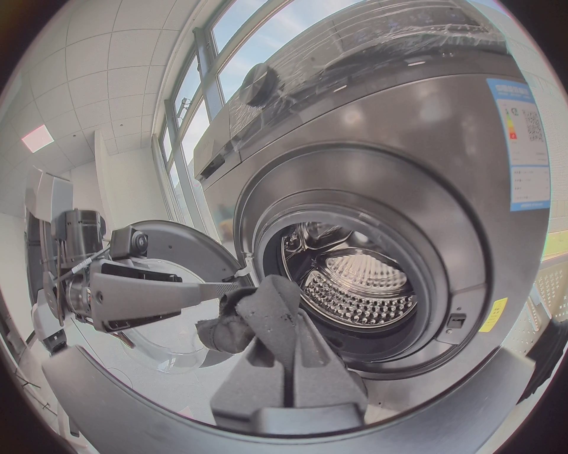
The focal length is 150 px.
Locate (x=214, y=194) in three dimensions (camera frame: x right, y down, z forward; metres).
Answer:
(-0.165, -0.075, 0.333)

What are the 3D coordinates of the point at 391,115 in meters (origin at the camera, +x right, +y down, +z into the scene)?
(0.088, -0.093, 0.094)

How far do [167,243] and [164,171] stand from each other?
4.011 meters

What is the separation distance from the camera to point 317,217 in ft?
0.613

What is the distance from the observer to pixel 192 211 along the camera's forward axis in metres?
2.458

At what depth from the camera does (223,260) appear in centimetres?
32.1

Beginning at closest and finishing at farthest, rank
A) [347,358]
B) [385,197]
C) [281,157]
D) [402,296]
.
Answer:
[385,197]
[281,157]
[347,358]
[402,296]

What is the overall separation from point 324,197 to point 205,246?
263mm

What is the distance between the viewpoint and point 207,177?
0.328m

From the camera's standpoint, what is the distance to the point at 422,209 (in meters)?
0.114

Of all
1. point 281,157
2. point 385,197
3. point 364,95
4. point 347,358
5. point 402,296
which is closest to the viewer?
point 364,95

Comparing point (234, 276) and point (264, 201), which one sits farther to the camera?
point (234, 276)

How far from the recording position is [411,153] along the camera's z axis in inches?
3.87

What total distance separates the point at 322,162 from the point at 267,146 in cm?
7.8

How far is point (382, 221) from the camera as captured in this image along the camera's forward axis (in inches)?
5.57

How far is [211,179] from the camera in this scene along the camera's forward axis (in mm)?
318

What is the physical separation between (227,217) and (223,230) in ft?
0.181

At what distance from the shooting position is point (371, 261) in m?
0.465

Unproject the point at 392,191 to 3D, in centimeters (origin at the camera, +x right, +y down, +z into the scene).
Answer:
(10.2, -3.5, 12.8)

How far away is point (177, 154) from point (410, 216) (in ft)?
10.325

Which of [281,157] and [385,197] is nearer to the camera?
[385,197]

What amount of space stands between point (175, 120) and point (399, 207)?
332.1 cm

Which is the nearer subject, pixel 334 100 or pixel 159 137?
pixel 334 100
